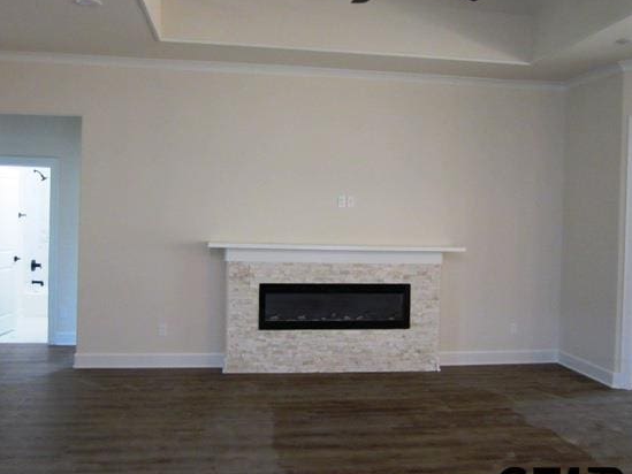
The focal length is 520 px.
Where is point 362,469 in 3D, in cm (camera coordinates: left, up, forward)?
(-26, -133, 303)

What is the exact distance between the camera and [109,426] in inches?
139

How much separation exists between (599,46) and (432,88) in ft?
4.80

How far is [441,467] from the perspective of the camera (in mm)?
3081

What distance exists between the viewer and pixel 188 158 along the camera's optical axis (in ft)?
15.9

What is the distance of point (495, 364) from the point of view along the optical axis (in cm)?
525

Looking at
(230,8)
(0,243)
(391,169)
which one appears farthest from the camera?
(0,243)

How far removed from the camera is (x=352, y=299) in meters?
4.93

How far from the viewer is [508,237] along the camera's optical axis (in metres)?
5.26

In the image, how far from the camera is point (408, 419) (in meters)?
3.79

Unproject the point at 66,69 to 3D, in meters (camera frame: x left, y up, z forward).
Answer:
(2.25, 1.51, 4.68)

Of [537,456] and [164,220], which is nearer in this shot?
[537,456]

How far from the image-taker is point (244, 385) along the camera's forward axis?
442cm

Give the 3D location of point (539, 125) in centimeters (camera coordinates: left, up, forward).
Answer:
(-225, 112, 527)

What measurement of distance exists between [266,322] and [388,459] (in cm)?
194

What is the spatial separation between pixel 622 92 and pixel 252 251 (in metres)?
3.53

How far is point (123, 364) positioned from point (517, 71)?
456 cm

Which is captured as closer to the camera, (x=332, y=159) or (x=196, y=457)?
(x=196, y=457)

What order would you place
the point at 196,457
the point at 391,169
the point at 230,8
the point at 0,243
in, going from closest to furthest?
the point at 196,457
the point at 230,8
the point at 391,169
the point at 0,243

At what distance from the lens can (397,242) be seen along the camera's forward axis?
509 cm

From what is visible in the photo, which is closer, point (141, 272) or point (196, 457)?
point (196, 457)

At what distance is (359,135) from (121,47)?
2254 mm

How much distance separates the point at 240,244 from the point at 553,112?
3.40 m
